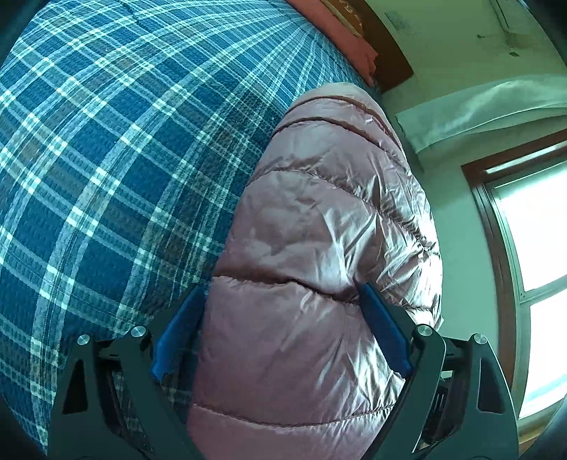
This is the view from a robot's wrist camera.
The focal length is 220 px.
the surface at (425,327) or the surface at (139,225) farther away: the surface at (139,225)
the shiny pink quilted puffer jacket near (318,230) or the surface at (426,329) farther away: the shiny pink quilted puffer jacket near (318,230)
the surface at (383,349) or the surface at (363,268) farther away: the surface at (363,268)
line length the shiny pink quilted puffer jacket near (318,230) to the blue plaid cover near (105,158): 4 in
